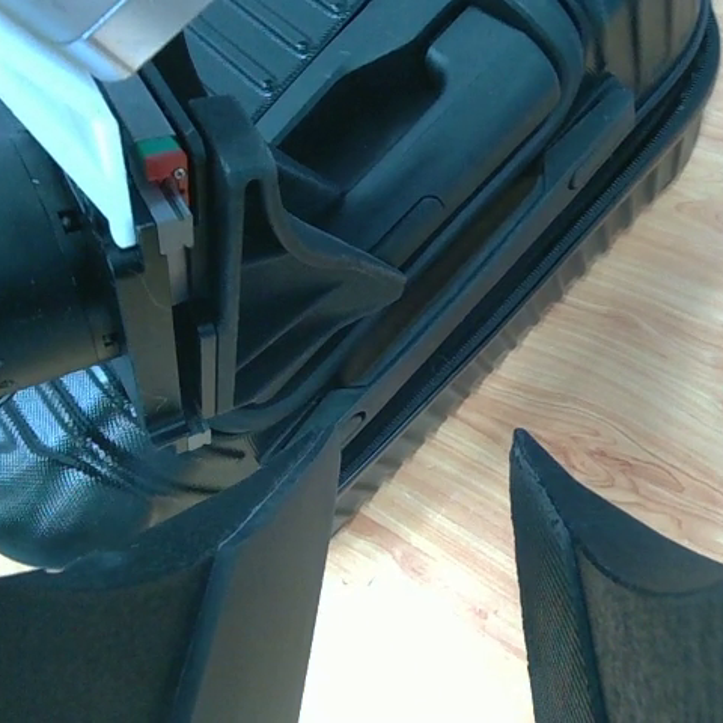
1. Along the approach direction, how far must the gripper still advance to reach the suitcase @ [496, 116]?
13.2 centimeters
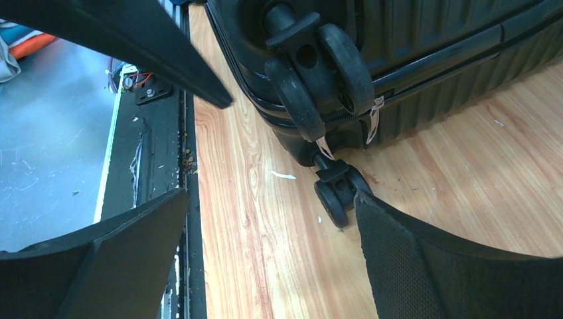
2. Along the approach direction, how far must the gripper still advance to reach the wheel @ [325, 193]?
6.5 centimeters
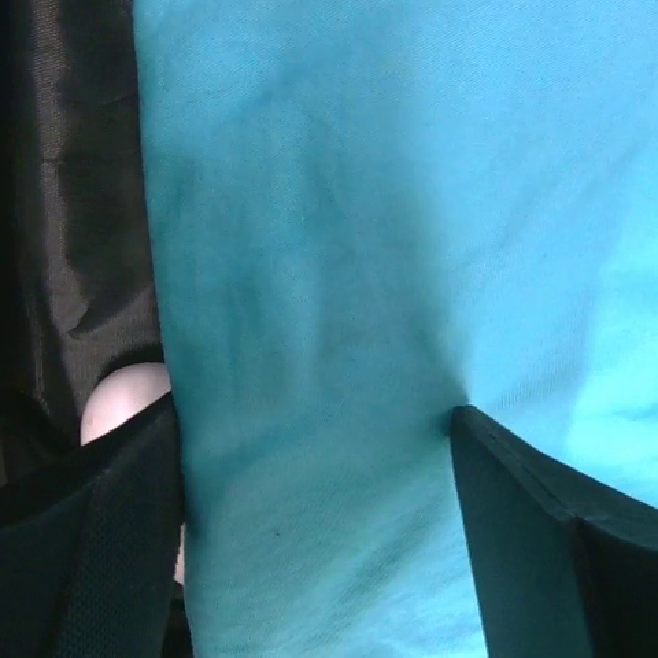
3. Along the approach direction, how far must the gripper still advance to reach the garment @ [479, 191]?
1.7 centimeters
